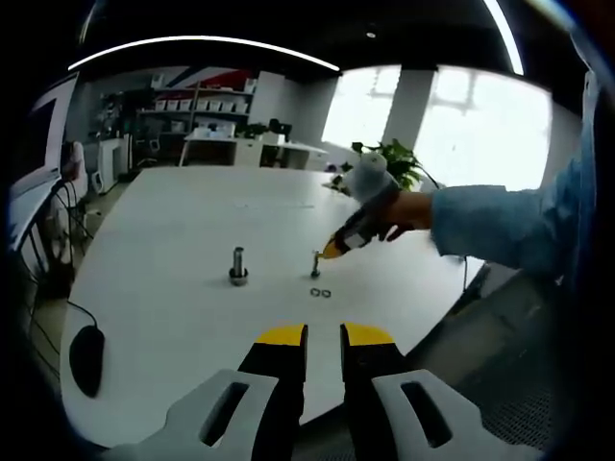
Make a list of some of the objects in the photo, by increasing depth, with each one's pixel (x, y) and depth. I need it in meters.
white desk: [182, 277], 0.301 m
metal bolt: [237, 268], 0.321 m
green potted plant: [403, 164], 0.962 m
white desk: [247, 152], 2.726 m
green potted plant: [247, 131], 3.027 m
white storage bin: [214, 106], 3.811 m
white storage bin: [250, 84], 4.031 m
white storage bin: [240, 108], 4.193 m

